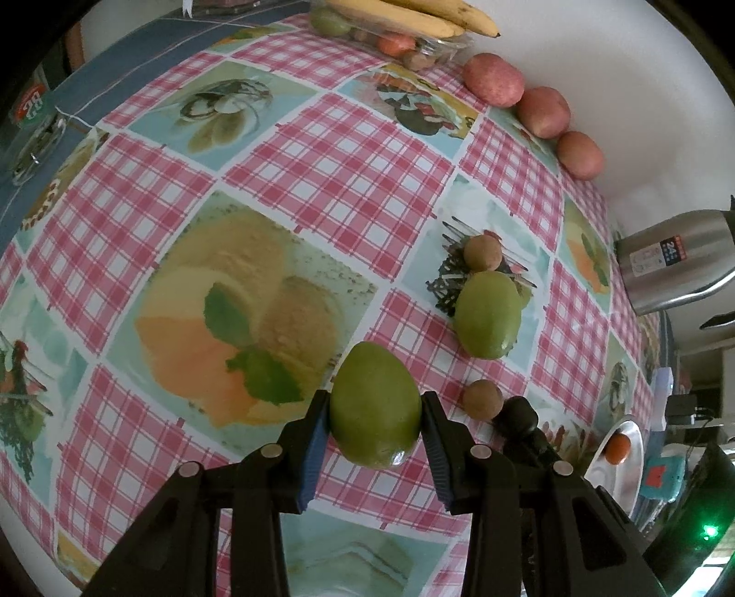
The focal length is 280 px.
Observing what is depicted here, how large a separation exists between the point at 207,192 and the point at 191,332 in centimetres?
8.2

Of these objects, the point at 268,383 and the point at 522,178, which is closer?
the point at 268,383

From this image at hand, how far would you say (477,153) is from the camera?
0.208 m

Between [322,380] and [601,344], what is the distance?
0.929ft

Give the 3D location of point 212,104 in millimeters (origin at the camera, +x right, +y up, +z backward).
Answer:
(-120, 165, -139)

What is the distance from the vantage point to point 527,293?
0.642 feet

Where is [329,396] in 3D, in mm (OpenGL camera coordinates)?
(-17, -30, -110)

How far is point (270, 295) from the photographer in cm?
13.6

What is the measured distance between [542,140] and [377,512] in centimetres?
45.2

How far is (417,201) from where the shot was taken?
0.176 metres

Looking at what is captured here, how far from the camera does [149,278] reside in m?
0.115

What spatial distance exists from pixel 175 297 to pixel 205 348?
32 millimetres

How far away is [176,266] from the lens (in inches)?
4.77

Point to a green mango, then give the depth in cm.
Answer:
(375, 407), 9.4 cm

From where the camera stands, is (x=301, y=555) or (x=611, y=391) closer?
(x=301, y=555)

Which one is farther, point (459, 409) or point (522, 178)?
point (522, 178)

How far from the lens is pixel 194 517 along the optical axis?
4.5 cm

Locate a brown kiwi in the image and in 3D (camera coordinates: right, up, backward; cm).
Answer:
(481,254), at (6.9, 4.3, -16.4)

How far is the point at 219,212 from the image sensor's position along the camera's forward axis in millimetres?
133
